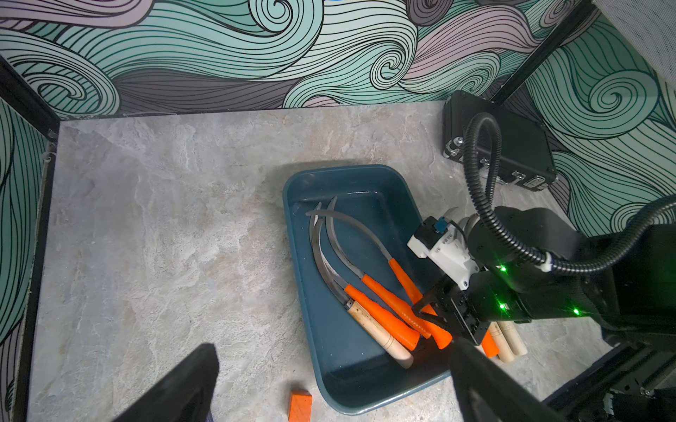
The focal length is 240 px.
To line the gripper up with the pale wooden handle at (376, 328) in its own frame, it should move 7 cm to the right and 25 cm down.
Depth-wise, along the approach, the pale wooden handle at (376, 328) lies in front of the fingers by 21 cm.
